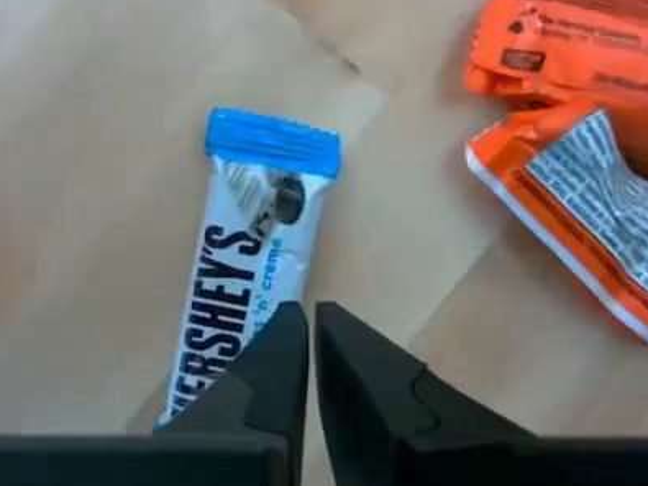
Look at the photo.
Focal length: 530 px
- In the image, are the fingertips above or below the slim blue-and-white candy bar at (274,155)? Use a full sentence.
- The fingertips appear below the slim blue-and-white candy bar at (274,155) in the image.
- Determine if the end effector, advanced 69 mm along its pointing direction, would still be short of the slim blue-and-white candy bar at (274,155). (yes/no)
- no
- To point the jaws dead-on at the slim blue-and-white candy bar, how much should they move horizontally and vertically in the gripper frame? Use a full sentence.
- Aiming the tool tip at the slim blue-and-white candy bar without moving forward requires 7 mm to the left and 28 mm up.
